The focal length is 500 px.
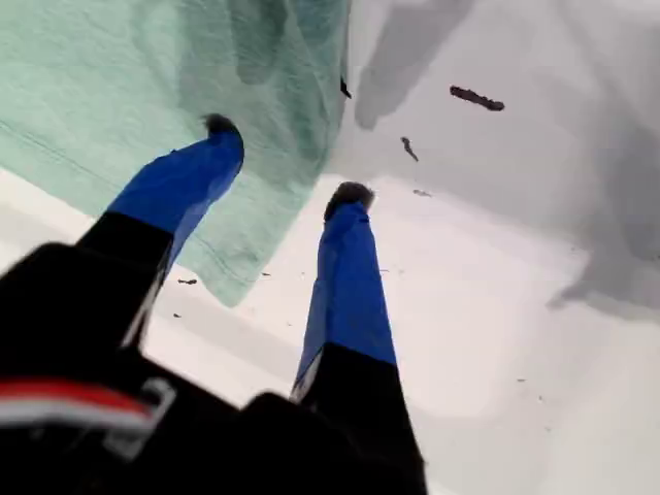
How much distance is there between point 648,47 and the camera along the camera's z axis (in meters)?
0.123

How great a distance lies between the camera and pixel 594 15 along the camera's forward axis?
12.1cm

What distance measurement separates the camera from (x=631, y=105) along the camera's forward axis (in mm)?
133

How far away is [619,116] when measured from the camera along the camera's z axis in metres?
0.135

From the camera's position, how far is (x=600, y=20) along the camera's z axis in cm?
12.1

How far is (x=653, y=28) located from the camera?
0.119 m

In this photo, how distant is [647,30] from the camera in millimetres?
120

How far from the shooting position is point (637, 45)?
0.123 metres

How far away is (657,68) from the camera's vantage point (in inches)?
4.95
